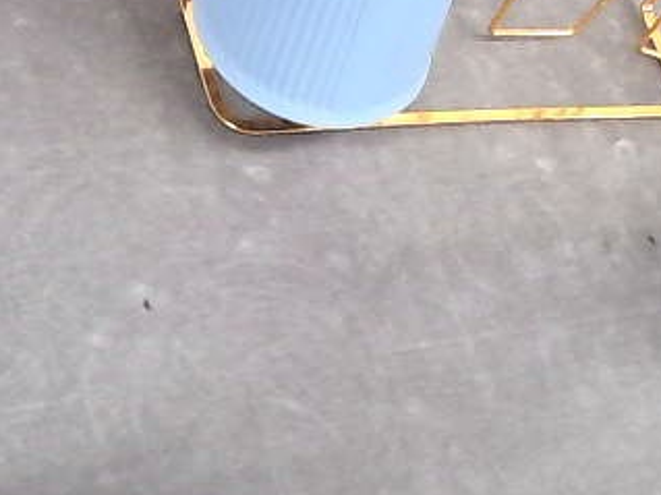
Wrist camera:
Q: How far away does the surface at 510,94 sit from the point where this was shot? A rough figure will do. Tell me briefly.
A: Roughly 41 cm from the viewpoint.
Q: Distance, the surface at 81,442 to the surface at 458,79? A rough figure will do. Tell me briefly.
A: About 22 cm.
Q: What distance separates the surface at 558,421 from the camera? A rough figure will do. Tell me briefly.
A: Approximately 33 cm.
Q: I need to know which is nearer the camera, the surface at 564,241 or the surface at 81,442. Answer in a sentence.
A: The surface at 81,442 is closer to the camera.
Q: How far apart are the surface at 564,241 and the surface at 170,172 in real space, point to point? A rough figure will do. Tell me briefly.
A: Roughly 16 cm in a straight line.
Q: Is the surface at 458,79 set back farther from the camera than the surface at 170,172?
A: yes
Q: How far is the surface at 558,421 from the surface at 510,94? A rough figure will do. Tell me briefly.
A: About 15 cm apart.
